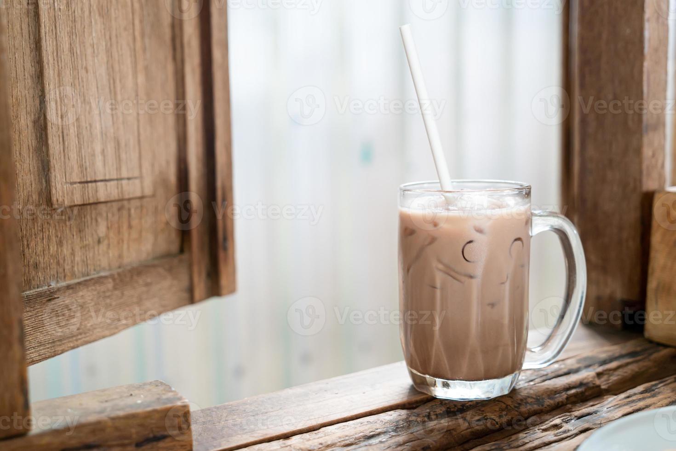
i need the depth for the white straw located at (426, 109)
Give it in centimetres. Depth: 56.1 cm.
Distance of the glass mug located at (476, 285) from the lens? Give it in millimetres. Around 546 mm.
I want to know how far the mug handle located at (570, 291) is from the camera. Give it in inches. Looks like 23.4 in.
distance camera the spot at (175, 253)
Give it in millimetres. The depth is 691 mm.
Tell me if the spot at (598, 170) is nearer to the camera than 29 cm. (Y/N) N
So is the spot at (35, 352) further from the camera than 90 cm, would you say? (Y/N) N
